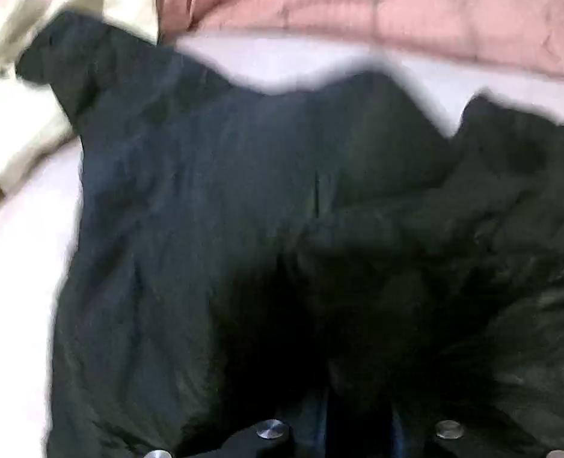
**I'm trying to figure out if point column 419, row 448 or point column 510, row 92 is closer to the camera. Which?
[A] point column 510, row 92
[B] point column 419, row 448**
B

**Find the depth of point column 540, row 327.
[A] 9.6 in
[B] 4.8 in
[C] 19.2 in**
B

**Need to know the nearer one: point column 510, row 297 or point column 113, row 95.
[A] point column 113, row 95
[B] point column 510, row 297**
B

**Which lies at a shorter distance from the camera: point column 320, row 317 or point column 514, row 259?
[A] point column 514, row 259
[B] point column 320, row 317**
B

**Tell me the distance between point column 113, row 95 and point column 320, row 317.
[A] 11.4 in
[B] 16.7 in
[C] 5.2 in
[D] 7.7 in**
A

